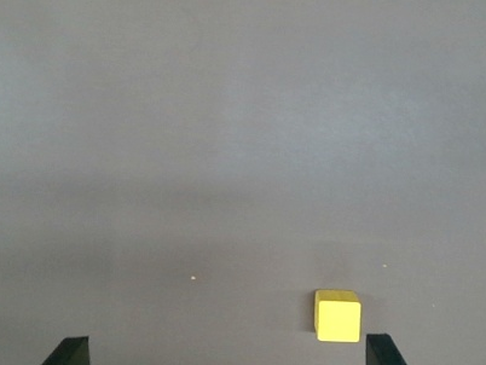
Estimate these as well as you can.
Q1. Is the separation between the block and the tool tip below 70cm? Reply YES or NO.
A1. YES

